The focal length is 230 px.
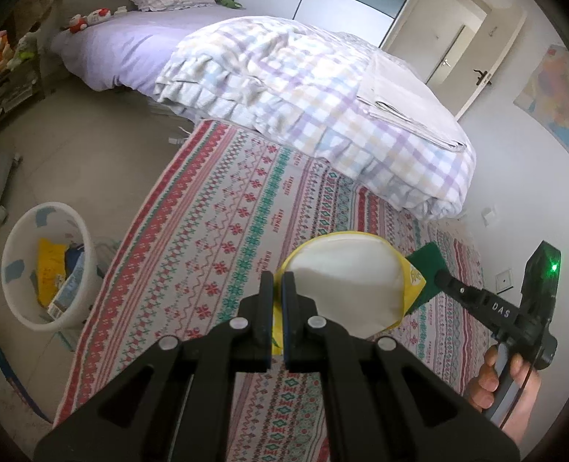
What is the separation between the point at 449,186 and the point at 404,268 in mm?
294

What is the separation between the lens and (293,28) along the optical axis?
1.187 ft

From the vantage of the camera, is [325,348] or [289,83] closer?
[325,348]

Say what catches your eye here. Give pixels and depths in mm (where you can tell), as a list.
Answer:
- patterned rug (220, 226): 277 mm
- yellow packet (50, 274)

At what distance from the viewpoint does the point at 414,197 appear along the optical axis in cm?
35.7

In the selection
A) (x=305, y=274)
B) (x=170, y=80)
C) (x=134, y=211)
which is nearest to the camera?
(x=305, y=274)

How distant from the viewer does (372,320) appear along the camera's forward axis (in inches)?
4.89

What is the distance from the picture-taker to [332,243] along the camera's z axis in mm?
125

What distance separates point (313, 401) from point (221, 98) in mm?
492

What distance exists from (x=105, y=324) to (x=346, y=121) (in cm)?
43.0

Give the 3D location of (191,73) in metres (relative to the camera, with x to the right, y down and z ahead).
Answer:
(-0.164, -0.280, 0.307)

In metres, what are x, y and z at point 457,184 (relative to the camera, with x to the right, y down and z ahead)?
(0.298, -0.076, 0.300)

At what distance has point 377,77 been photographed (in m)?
0.323

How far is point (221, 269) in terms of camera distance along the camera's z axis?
0.250 metres

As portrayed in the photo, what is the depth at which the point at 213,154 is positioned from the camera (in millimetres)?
327

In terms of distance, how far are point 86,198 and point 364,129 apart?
0.762m

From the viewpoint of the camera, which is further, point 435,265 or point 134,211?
point 134,211

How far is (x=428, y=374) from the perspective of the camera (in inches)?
1.84
